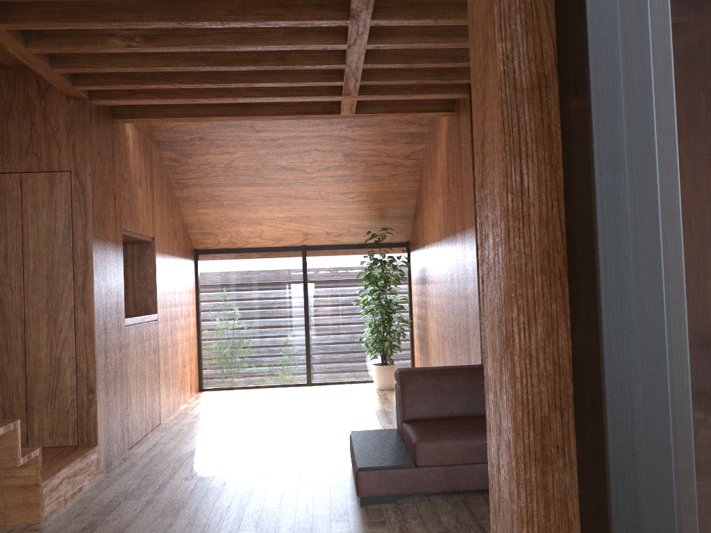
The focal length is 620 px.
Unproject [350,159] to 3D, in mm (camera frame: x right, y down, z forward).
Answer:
(-143, -1027, 5743)

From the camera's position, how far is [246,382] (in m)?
6.79

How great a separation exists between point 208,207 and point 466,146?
10.1 ft

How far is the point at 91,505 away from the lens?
10.4ft

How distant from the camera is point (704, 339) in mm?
404

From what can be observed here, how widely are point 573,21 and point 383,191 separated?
5671 millimetres

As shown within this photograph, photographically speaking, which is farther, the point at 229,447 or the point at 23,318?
the point at 229,447

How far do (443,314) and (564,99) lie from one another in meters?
4.61

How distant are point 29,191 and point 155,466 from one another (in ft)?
6.10

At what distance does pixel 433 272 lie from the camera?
5483 millimetres

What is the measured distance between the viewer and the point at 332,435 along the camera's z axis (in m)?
4.48

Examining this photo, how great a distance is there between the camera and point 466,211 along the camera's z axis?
13.6 feet

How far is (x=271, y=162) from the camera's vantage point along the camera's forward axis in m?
5.70

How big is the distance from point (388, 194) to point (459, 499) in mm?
3692

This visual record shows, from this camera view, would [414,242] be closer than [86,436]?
No

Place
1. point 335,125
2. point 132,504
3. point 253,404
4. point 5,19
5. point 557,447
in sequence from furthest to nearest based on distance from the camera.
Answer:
point 253,404, point 335,125, point 132,504, point 5,19, point 557,447

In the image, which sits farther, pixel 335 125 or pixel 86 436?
pixel 335 125

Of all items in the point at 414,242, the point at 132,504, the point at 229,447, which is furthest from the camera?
the point at 414,242

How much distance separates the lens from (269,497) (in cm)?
318

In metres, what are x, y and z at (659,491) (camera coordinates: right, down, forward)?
(0.22, 0.17, 0.47)

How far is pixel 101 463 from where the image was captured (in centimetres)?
378

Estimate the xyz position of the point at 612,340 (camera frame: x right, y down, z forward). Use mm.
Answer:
(198, 56, 494)

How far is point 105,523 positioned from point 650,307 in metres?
3.07
